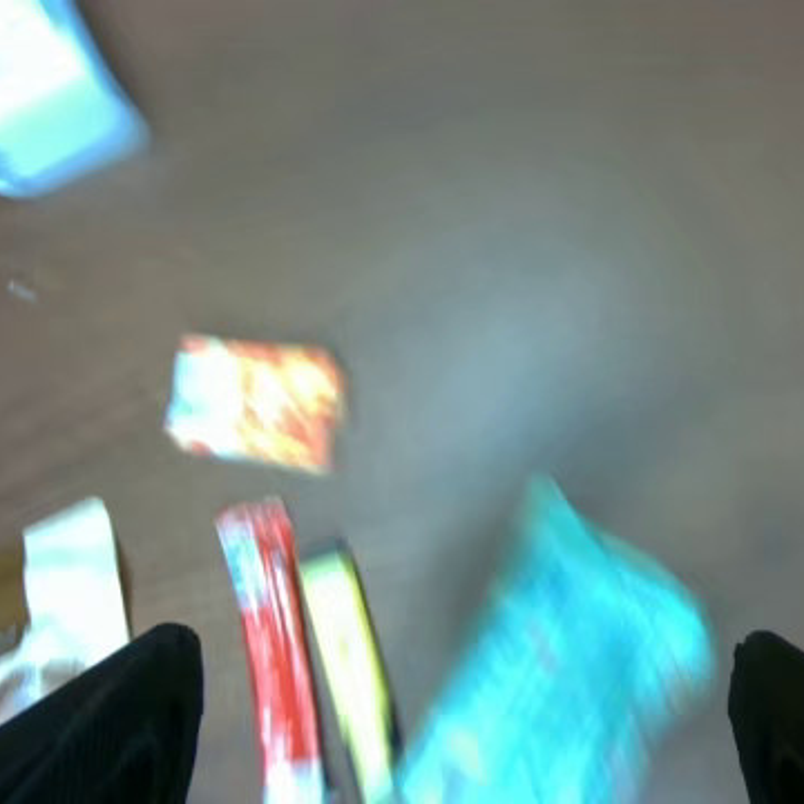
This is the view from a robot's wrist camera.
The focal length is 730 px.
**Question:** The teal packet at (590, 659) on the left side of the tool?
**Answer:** no

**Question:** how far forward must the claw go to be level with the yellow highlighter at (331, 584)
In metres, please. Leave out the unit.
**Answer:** 0.215

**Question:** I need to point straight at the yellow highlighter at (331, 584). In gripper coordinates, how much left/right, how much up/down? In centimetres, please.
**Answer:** left by 7.0; down by 16.0

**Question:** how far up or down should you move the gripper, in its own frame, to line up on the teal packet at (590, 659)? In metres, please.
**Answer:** down by 0.109

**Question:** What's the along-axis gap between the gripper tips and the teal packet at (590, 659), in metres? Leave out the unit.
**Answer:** 0.113

